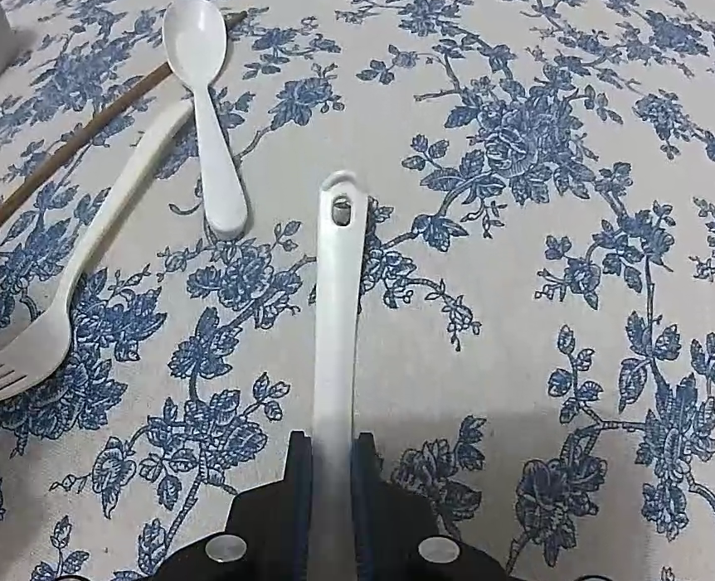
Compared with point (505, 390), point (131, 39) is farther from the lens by 11.0 cm.
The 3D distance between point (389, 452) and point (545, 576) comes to 5.5 cm.
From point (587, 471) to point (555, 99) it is 16.6 cm.
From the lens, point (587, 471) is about 12.6 cm away.
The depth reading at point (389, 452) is 13.0 cm.
